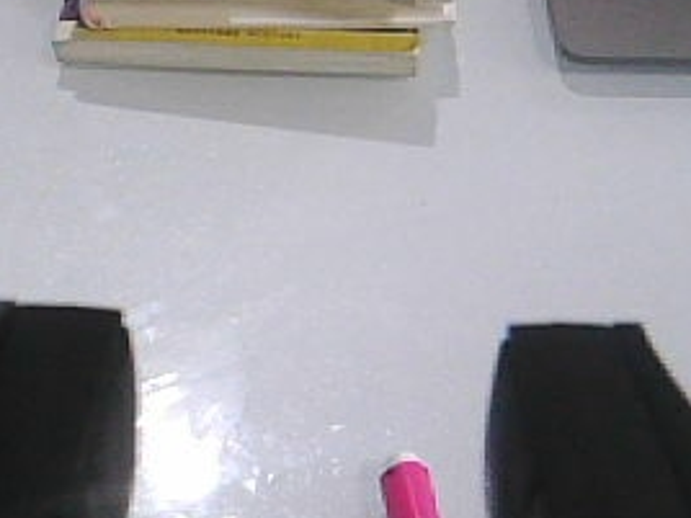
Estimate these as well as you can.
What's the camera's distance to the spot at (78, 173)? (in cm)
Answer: 49.4cm
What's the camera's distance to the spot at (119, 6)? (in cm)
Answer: 51.4cm
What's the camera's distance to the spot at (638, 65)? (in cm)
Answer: 54.4cm
